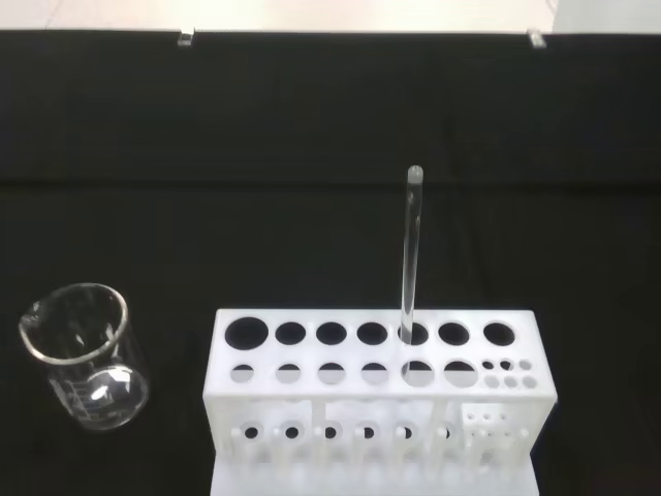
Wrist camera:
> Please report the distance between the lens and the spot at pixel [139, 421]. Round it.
In camera coordinates, the spot at pixel [139, 421] has a depth of 49 cm.
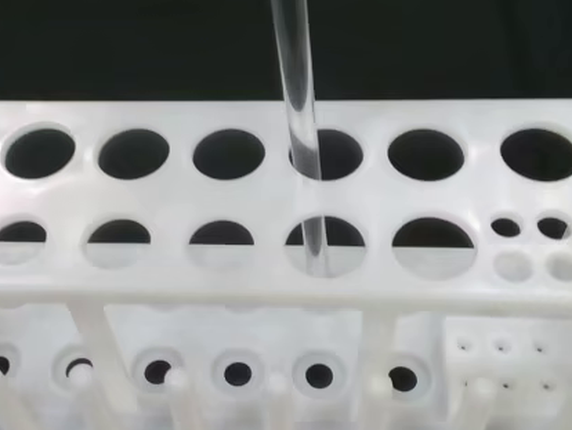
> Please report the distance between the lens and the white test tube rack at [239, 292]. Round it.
In camera coordinates, the white test tube rack at [239, 292] has a depth of 22 cm.
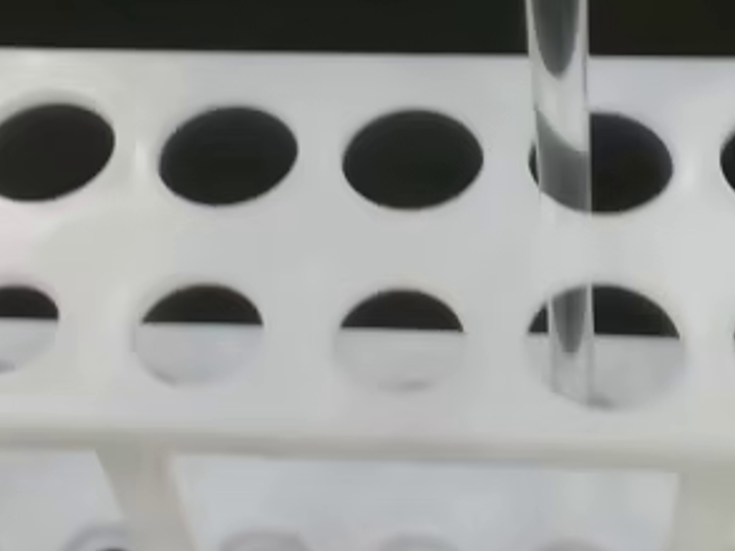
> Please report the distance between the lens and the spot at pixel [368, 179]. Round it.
In camera coordinates, the spot at pixel [368, 179] has a depth of 34 cm.
